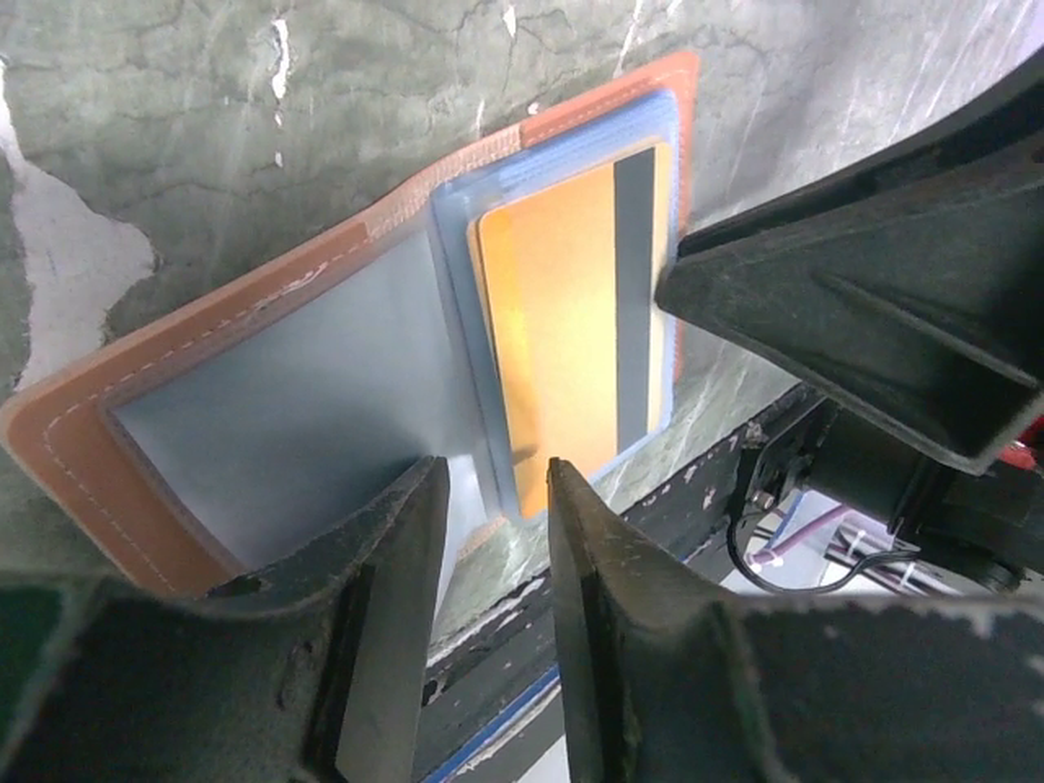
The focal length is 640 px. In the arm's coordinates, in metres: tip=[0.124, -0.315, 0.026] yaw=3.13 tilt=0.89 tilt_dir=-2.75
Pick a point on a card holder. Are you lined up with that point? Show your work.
Card holder: pixel (115, 433)
Where the gripper would land if it went straight down: (492, 457)
Offset right in the image ≈ -0.070 m
Offset up in the image ≈ 0.040 m
Image right, in the arm's axes = (cos(yaw), sin(yaw)) = (cos(3.13), sin(3.13)) = (-1.000, 0.012)
Image up, in the arm's axes = (-sin(yaw), cos(yaw)) = (-0.012, -1.000)
Move = offset right × image right + offset up × image up = -0.070 × (-1.000, 0.012) + 0.040 × (-0.012, -1.000) = (0.070, -0.041) m
Target = tip + move = (0.124, -0.315) + (0.070, -0.041) = (0.194, -0.356) m
Distance to move = √(0.070² + (-0.041)²) = 0.081 m
Lined up (within 0.02 m)? 0.081 ≥ 0.02, so no
